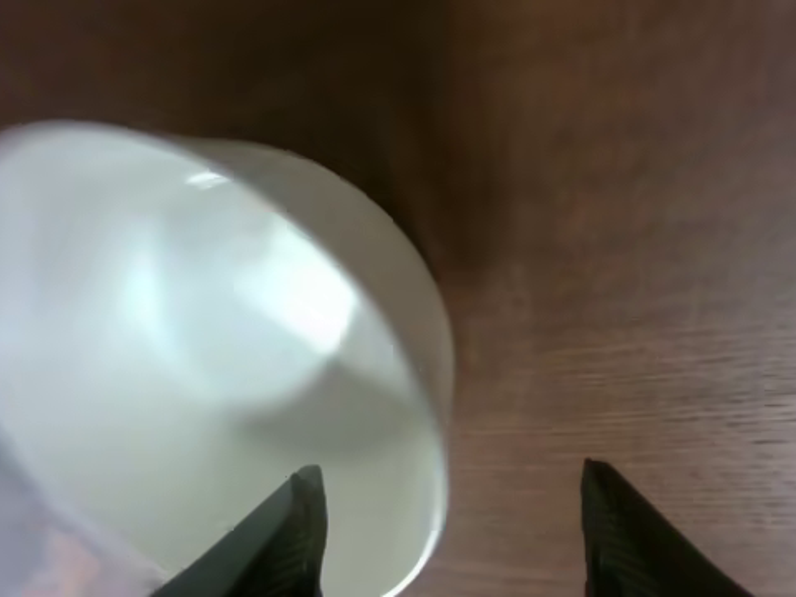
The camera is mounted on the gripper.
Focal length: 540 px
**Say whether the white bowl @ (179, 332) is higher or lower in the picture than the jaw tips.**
higher

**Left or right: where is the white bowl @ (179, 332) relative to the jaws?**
left

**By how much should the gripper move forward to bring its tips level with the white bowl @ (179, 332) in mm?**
66

